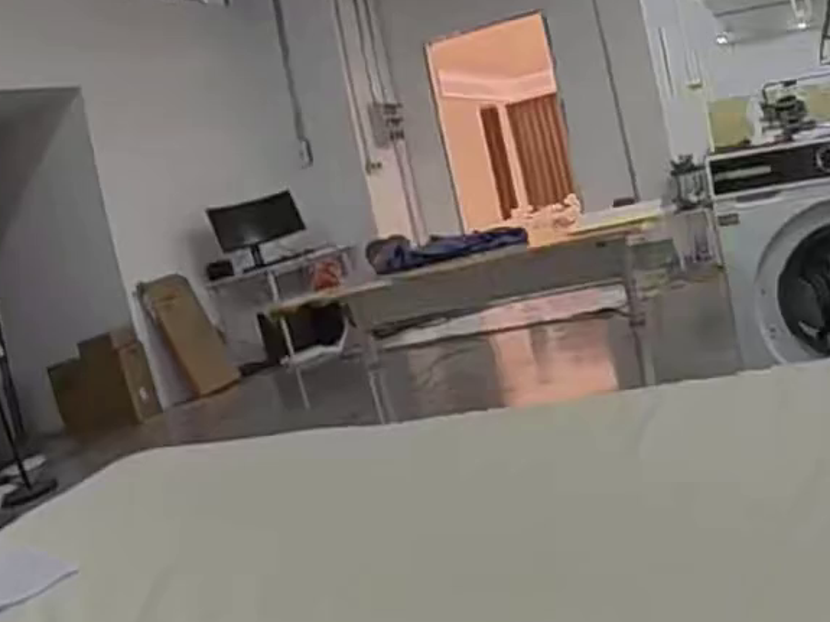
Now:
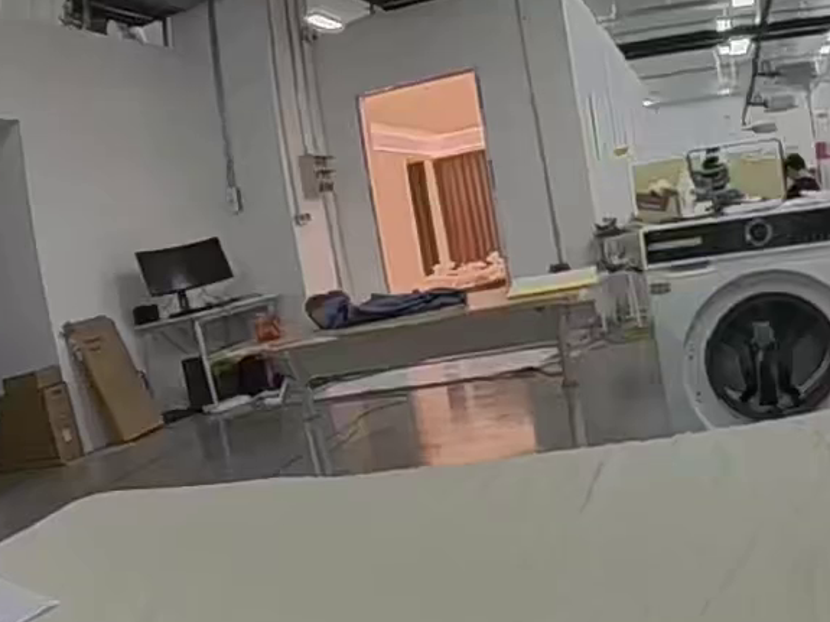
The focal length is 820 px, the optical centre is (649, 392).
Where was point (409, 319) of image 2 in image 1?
[467, 260]
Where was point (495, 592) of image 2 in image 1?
[522, 552]
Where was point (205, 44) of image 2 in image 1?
[266, 0]
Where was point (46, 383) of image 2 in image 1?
[121, 343]
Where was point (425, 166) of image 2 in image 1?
[498, 111]
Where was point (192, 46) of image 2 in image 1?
[253, 3]
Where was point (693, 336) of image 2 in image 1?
[765, 269]
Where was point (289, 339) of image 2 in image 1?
[346, 286]
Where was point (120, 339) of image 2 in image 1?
[194, 296]
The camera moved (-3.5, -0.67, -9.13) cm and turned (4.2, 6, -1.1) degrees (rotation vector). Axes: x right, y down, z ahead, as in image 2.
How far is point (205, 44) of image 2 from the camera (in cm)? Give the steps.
Match in image 1: (266, 0)
Lens distortion: too large to triangulate
Depth by eye ≈ 599.7 cm
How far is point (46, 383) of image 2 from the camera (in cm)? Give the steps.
Match in image 1: (121, 343)
Lens distortion: too large to triangulate
Depth by eye ≈ 445.6 cm
